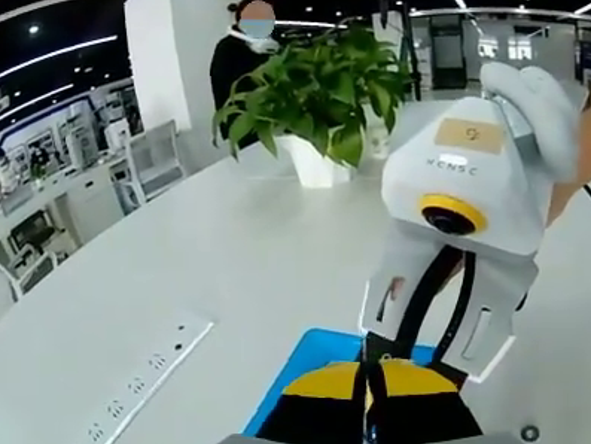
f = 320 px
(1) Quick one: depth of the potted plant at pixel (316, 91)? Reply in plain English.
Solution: Seen from the camera, the potted plant at pixel (316, 91) lies at a depth of 49.9 centimeters.
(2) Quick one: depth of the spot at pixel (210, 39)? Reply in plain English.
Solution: Seen from the camera, the spot at pixel (210, 39) lies at a depth of 279.5 centimeters.
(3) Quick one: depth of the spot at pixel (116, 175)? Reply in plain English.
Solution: Seen from the camera, the spot at pixel (116, 175) lies at a depth of 228.4 centimeters.
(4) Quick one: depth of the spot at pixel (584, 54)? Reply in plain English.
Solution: Seen from the camera, the spot at pixel (584, 54) lies at a depth of 308.5 centimeters.
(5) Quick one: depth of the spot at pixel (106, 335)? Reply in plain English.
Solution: Seen from the camera, the spot at pixel (106, 335) lies at a depth of 38.3 centimeters.
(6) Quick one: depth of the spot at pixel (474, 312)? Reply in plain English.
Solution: Seen from the camera, the spot at pixel (474, 312) lies at a depth of 12.9 centimeters.
